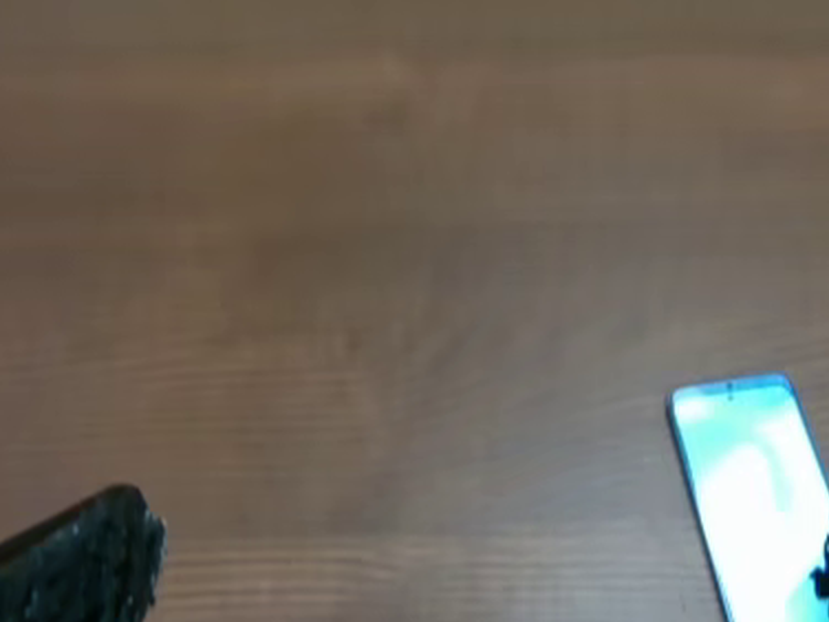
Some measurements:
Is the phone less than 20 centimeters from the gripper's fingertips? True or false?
False
